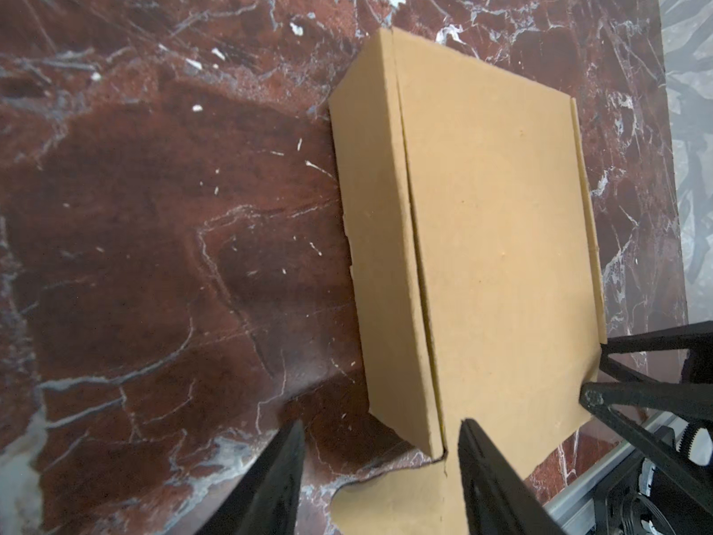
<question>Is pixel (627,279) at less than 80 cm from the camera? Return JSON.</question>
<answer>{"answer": true}</answer>
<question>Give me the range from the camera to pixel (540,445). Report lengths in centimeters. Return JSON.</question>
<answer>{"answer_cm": 15.5}</answer>
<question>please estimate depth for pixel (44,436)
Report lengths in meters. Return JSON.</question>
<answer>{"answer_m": 0.103}</answer>
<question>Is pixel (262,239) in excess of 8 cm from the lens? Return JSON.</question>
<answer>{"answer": true}</answer>
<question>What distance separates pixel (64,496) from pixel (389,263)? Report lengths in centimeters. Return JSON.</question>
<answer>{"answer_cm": 12.9}</answer>
